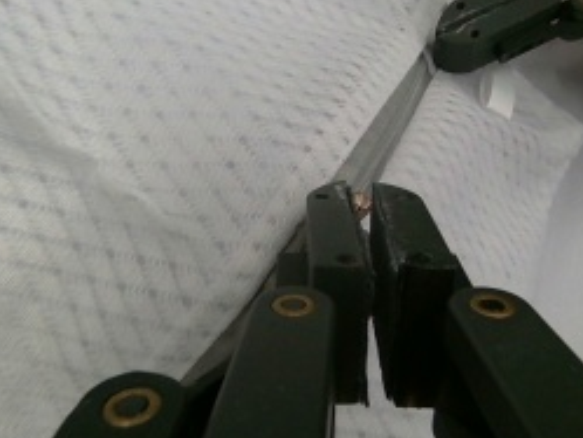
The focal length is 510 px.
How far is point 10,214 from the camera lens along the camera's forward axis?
0.353ft

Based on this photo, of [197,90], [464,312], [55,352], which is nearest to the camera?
[464,312]

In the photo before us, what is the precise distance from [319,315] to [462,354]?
0.78 inches

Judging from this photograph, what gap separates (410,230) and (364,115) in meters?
0.077

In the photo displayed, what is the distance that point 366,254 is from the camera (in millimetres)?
90

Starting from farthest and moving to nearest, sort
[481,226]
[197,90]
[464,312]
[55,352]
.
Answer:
[481,226] > [197,90] > [55,352] > [464,312]

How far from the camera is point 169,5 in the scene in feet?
0.455

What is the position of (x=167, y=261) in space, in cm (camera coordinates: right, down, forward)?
(-2.9, 1.0, 11.9)

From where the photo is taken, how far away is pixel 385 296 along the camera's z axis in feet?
0.280

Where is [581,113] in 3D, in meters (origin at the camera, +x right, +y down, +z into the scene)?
(0.135, -0.049, 0.230)

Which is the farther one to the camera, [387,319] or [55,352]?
[55,352]

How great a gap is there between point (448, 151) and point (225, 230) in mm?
86

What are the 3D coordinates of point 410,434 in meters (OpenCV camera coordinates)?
(0.031, 0.055, 0.128)

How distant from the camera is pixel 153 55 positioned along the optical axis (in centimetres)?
13.1

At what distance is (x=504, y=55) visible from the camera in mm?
172

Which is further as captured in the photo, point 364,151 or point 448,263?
point 364,151

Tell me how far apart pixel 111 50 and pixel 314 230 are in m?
0.075

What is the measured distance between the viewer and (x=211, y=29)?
0.469 ft

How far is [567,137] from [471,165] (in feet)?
0.186

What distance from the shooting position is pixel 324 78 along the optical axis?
0.504 feet

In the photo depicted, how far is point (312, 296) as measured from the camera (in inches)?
2.94

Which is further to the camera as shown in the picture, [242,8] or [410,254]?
[242,8]
